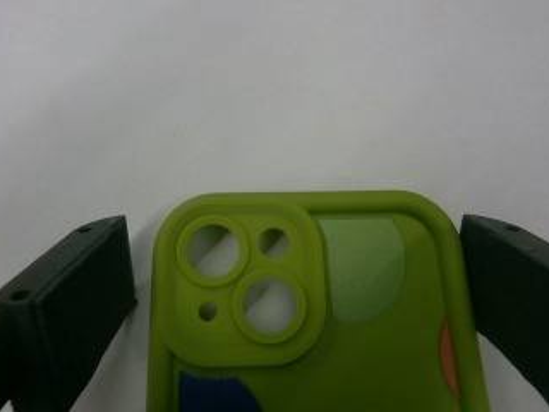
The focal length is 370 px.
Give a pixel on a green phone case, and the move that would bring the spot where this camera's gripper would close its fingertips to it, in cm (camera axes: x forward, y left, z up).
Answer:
(311,301), offset (-2.5, -0.3, -1.5)

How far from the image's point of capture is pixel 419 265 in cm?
9.4

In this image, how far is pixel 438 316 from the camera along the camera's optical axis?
9.0 centimetres

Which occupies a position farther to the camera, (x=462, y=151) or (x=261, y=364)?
(x=462, y=151)

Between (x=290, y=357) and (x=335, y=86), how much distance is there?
0.272ft

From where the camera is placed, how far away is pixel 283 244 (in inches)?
3.75

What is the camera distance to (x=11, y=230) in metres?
0.102

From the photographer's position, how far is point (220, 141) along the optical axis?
11.3 cm

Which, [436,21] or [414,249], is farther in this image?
[436,21]

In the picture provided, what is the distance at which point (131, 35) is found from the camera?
123mm

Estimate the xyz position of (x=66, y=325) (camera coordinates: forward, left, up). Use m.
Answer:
(0.062, 0.036, -0.020)

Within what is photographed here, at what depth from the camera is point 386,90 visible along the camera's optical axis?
0.398 ft

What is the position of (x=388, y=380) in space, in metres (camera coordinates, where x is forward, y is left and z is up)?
(0.086, -0.026, -0.040)

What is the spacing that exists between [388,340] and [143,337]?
5.9cm

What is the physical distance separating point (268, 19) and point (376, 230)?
0.268ft

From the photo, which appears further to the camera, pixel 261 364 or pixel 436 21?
pixel 436 21

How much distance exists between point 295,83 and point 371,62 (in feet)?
0.087

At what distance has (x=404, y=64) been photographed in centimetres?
12.4
